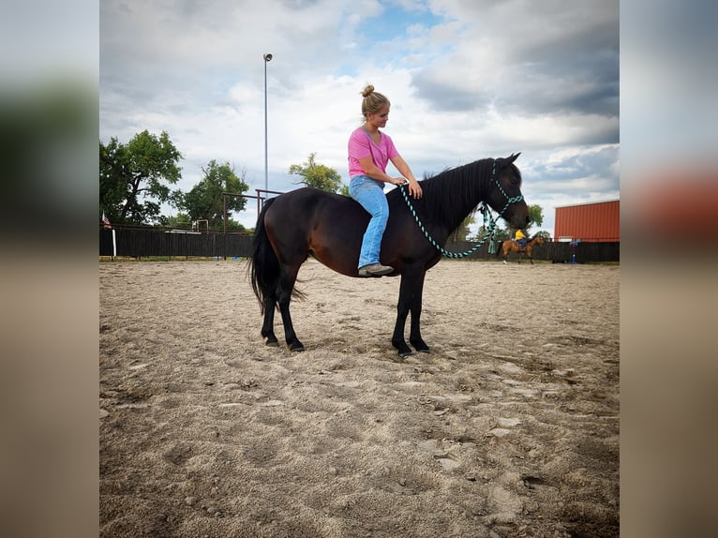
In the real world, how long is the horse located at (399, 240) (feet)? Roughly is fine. The length of the horse located at (399, 240) is about 8 ft.
